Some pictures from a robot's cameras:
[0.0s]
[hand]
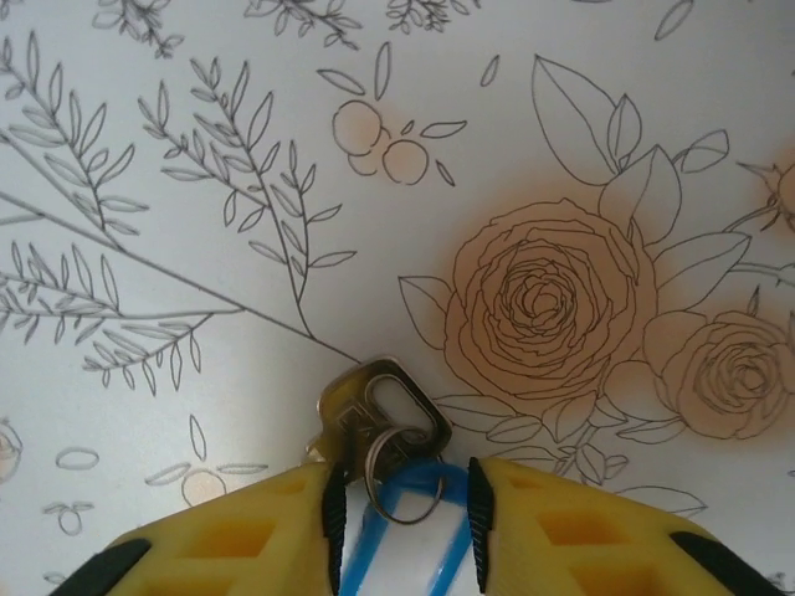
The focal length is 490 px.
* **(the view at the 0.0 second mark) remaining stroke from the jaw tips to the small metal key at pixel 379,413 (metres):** 0.007
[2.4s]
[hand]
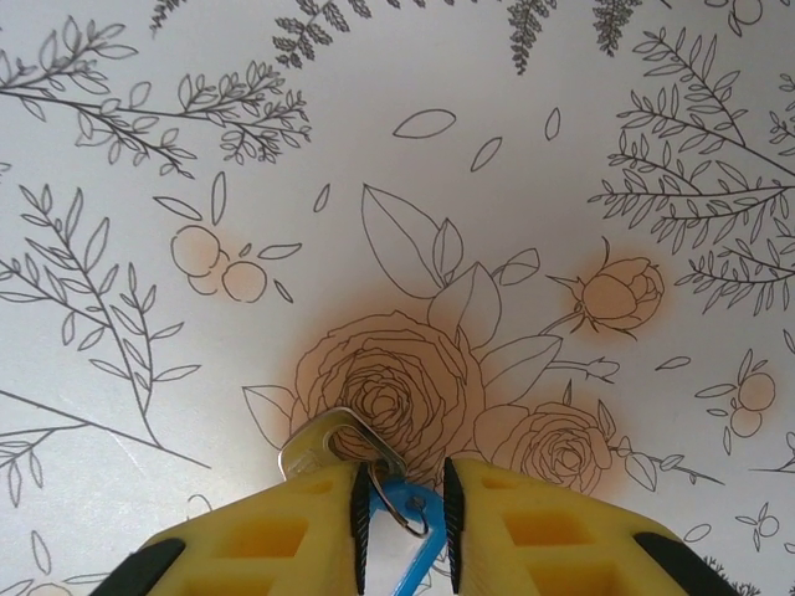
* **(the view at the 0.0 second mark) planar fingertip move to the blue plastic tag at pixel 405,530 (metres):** 0.000 to the left / 0.014 down
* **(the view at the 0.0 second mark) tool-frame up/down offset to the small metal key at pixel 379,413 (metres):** 0.011 up
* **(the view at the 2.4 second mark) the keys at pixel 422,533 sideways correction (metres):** 0.004 to the right
